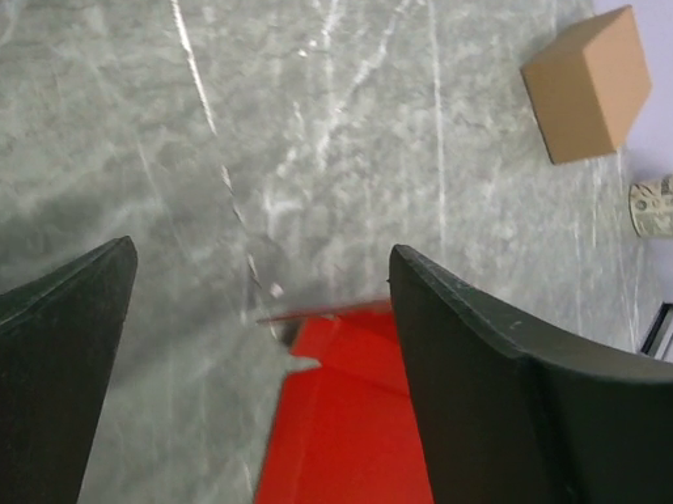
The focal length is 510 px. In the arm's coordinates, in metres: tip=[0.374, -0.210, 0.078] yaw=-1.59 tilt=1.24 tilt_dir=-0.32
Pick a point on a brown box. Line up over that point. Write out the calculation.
Brown box: at (588, 81)
Going straight down, the gripper lands at: (156, 268)
Gap right in the image ≈ 0.338 m
Gap up in the image ≈ 0.170 m
Image right, in the arm's axes = (cos(yaw), sin(yaw)) = (cos(-1.59), sin(-1.59)) = (-0.019, -1.000)
Image up, in the arm's axes = (-sin(yaw), cos(yaw)) = (1.000, -0.019)
Move = gap right × image right + gap up × image up = 0.338 × (-0.019, -1.000) + 0.170 × (1.000, -0.019) = (0.164, -0.341) m
New position = tip + move = (0.374, -0.210) + (0.164, -0.341) = (0.538, -0.551) m
Distance to move = √(0.164² + (-0.341)²) = 0.378 m
Lined up to begin with (within 0.02 m)? 0.378 ≥ 0.02, so no
